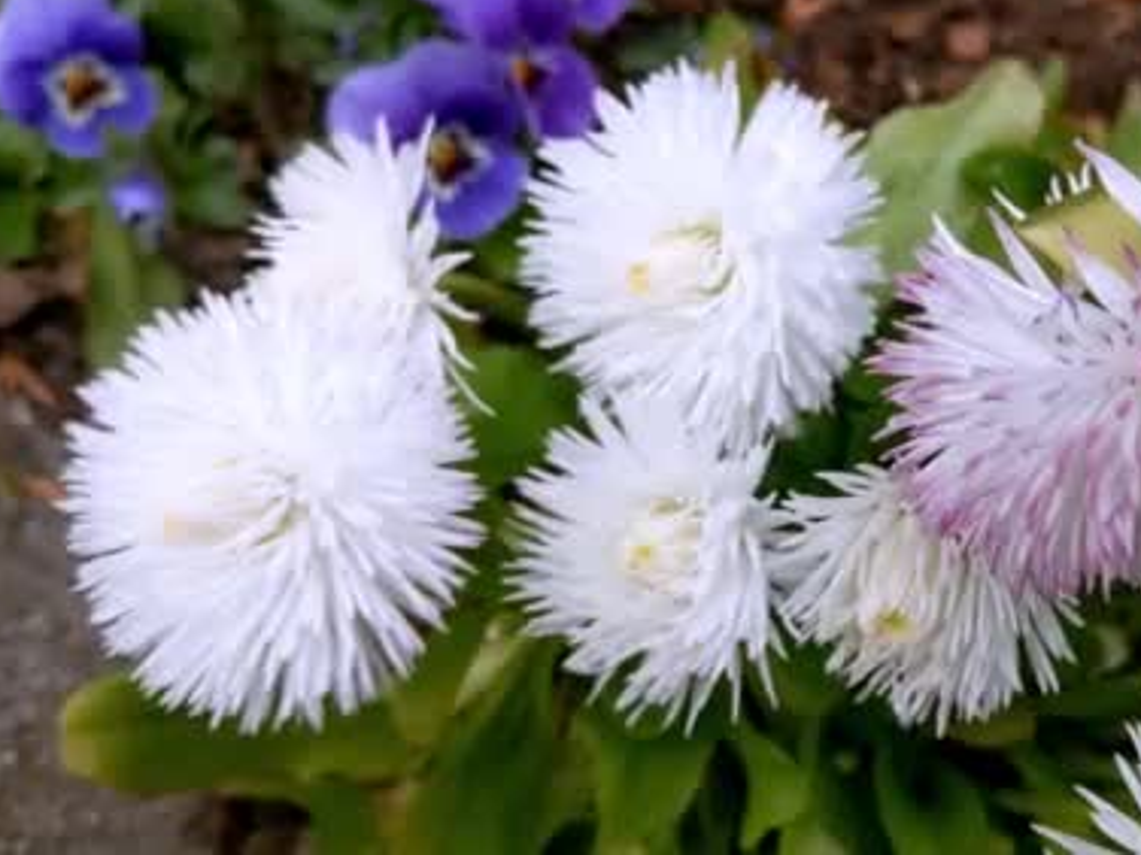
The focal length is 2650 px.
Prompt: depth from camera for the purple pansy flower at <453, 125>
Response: 43.2 cm.

